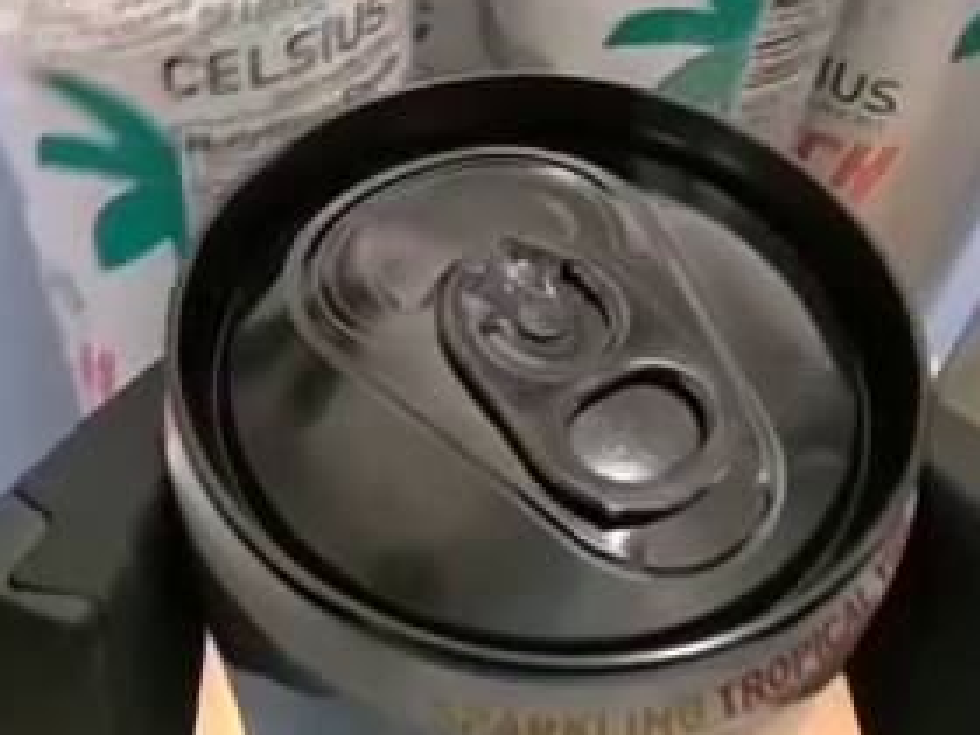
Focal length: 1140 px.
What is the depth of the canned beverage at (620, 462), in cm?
8.1
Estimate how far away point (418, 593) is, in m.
0.08
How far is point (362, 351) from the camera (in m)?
0.09
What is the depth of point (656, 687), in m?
0.07
